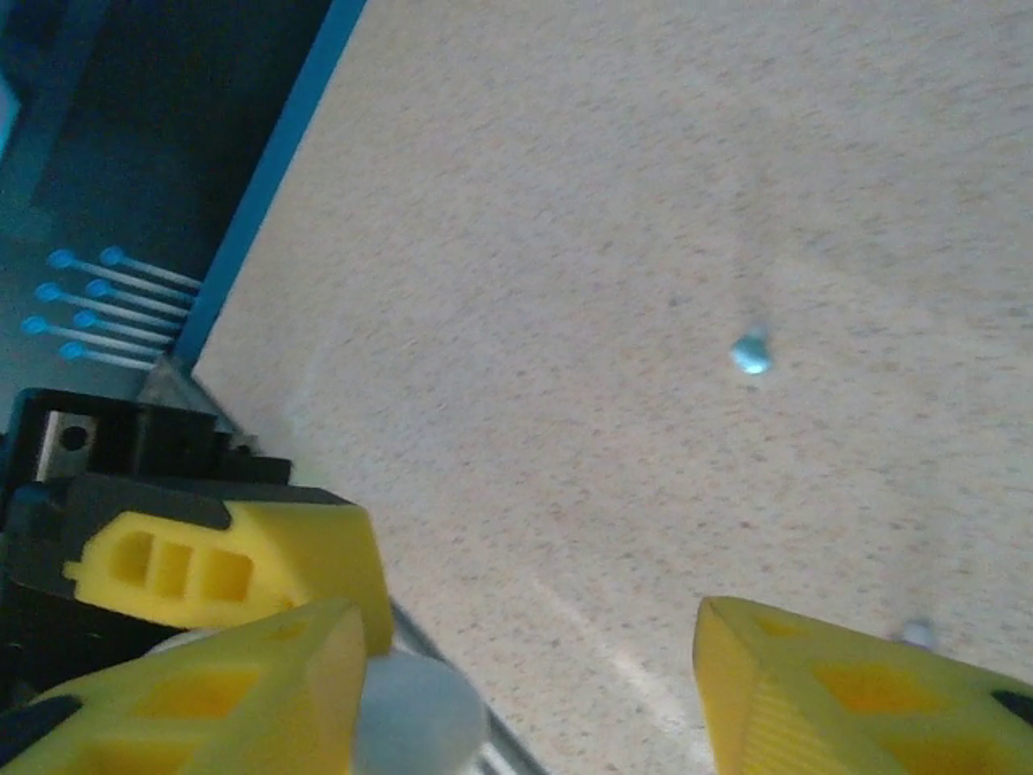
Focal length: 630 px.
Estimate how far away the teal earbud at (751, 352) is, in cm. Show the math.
True size ≈ 2.2 cm
Endpoints: (751, 333), (751, 373)
Size in the image = 373 − 333 = 40 px
Distance from the camera = focal length × true size / size in the image = 630 × 2.2 / 40 = 34.6 cm
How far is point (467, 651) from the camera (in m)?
0.423
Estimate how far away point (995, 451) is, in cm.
28.5
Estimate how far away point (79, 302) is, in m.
0.644
